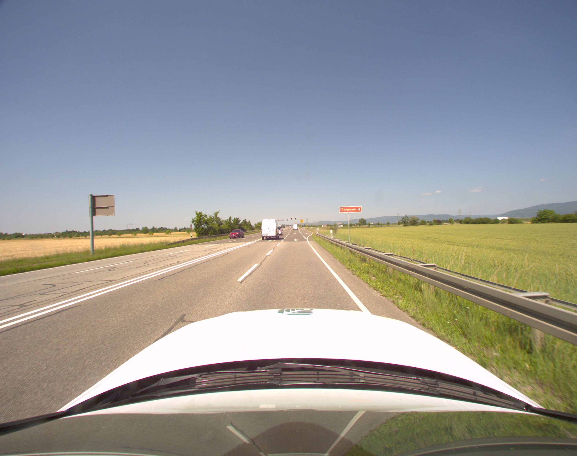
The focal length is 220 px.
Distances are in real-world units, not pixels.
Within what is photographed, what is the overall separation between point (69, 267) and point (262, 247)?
423 inches

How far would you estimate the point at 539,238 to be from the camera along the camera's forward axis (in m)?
24.8

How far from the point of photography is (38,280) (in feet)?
24.5

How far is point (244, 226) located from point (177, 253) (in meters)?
60.7

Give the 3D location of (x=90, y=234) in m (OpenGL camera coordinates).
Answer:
(-17.45, -0.65, -18.64)

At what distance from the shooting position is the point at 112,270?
8761mm

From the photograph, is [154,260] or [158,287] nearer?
[158,287]

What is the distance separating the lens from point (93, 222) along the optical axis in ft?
61.8

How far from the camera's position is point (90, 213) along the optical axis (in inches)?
733

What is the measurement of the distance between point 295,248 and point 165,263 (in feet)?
28.6

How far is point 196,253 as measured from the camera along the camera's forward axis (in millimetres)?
13981

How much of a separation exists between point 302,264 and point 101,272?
25.8ft

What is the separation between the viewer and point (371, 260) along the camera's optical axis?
7.65 meters

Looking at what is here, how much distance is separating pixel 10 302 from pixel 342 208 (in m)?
13.8

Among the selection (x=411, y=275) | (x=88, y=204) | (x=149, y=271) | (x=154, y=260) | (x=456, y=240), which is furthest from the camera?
(x=456, y=240)

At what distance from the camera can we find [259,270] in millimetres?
7920

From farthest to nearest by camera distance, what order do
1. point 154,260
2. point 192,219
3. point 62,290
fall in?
1. point 192,219
2. point 154,260
3. point 62,290

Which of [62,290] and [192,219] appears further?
[192,219]

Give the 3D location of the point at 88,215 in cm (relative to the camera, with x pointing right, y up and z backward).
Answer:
(-1776, 98, -1876)

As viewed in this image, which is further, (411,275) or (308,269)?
(308,269)

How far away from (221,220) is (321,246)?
129ft

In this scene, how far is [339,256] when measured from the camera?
10.7m

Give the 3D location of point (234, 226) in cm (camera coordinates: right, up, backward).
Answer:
(-1777, 3, -6662)
